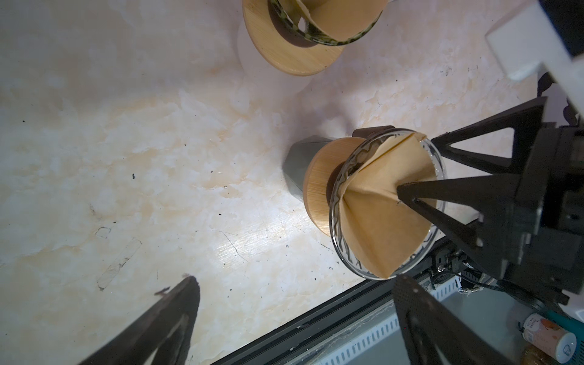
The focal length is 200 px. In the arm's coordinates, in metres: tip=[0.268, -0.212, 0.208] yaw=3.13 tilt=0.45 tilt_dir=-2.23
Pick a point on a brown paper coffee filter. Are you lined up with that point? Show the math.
Brown paper coffee filter: at (384, 230)
Going straight down, the gripper lands at: (252, 196)
Gap right in the image ≈ 0.101 m
Gap up in the image ≈ -0.005 m
Image right, in the arm's axes = (cos(yaw), sin(yaw)) = (cos(3.13), sin(3.13)) = (-1.000, 0.012)
Image up, in the arm's axes = (-sin(yaw), cos(yaw)) = (-0.012, -1.000)
Move = gap right · image right + gap up · image up = 0.101 · (-1.000, 0.012) + (-0.005) · (-0.012, -1.000) = (-0.101, 0.006) m
New position = tip + move = (0.268, -0.212) + (-0.101, 0.006) = (0.167, -0.206) m
Length of the move = √((-0.101)² + 0.006²) = 0.101 m
Lined up (within 0.02 m)? 0.101 ≥ 0.02, so no
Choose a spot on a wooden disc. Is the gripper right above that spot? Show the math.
Wooden disc: at (337, 150)
Going straight down, the gripper lands at: (252, 196)
Gap right in the image ≈ 0.073 m
Gap up in the image ≈ 0.061 m
Image right, in the arm's axes = (cos(yaw), sin(yaw)) = (cos(3.13), sin(3.13)) = (-1.000, 0.012)
Image up, in the arm's axes = (-sin(yaw), cos(yaw)) = (-0.012, -1.000)
Move = gap right · image right + gap up · image up = 0.073 · (-1.000, 0.012) + 0.061 · (-0.012, -1.000) = (-0.074, -0.060) m
New position = tip + move = (0.268, -0.212) + (-0.074, -0.060) = (0.194, -0.272) m
Length of the move = √((-0.074)² + (-0.060)²) = 0.095 m
Lined up (within 0.02 m)? 0.095 ≥ 0.02, so no
